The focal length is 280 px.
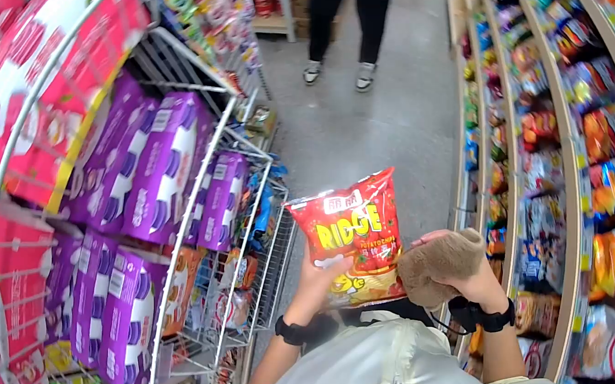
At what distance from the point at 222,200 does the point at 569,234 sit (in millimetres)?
866

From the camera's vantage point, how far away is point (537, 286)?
0.58 meters

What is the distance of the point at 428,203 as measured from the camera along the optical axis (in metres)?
1.43

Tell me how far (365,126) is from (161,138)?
138.4cm

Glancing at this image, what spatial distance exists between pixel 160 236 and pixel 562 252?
0.94m

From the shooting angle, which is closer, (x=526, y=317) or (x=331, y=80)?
(x=526, y=317)

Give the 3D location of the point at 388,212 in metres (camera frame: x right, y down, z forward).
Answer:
(0.108, 0.027, 0.362)

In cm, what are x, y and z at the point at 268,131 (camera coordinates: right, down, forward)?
(-21.3, -32.9, 149.7)

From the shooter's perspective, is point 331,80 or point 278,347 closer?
point 278,347

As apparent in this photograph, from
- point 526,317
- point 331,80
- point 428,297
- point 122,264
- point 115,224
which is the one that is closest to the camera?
point 428,297

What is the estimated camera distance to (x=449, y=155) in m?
1.48

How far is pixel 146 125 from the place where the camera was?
444 mm

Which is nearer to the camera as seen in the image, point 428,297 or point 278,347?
point 428,297

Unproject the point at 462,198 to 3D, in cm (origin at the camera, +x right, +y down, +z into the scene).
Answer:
(77.1, 3.4, 125.8)

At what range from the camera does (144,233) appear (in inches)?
15.15

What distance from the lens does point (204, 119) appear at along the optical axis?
496mm

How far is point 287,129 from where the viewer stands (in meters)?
1.70

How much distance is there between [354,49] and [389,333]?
1.73m

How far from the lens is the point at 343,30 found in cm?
170.8

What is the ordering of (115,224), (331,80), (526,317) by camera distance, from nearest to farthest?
(115,224)
(526,317)
(331,80)

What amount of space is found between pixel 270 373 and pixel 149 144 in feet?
1.40

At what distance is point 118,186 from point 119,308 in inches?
8.19

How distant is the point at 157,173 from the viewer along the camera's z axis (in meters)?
0.41
